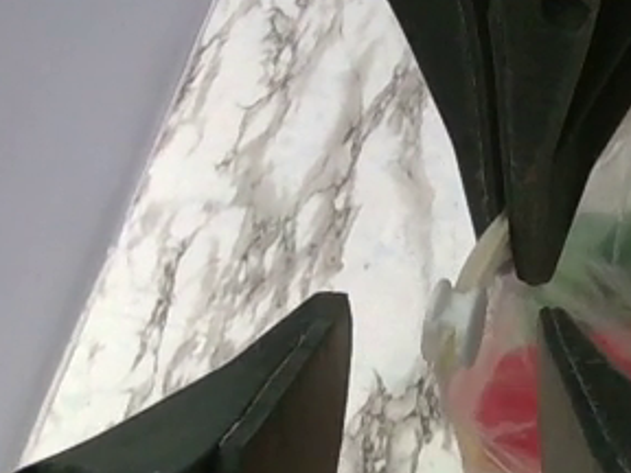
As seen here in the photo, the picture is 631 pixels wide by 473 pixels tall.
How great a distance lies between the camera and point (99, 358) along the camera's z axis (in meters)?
0.689

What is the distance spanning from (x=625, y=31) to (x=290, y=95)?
535mm

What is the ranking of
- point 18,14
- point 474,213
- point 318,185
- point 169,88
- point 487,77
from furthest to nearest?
point 169,88
point 18,14
point 318,185
point 474,213
point 487,77

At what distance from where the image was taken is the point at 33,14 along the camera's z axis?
2.220 ft

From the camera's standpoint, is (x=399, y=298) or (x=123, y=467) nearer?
(x=123, y=467)

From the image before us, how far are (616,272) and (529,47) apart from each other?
113mm

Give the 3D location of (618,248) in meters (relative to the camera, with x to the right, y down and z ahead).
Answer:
(0.088, 0.004, 0.240)

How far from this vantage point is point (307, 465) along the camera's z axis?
0.381 ft

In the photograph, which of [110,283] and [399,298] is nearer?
[399,298]

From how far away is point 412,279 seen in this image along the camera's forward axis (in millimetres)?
544

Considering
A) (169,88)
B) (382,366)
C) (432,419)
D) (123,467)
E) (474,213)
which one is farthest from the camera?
(169,88)

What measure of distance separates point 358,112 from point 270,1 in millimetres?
171

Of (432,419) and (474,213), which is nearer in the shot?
(474,213)

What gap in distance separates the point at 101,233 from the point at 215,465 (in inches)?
26.69

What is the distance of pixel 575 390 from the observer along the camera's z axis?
0.099 meters

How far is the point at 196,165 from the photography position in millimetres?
712

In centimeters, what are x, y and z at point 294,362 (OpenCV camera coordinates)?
(-0.2, 1.6, 11.5)

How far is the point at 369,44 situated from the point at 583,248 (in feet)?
1.460

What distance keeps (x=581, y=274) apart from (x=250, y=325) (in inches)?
15.99

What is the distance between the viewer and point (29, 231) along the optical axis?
0.694 meters

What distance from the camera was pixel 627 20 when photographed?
154 millimetres

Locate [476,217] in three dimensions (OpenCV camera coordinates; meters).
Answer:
(0.035, -0.004, 0.183)

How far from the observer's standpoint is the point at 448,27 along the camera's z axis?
14.8cm
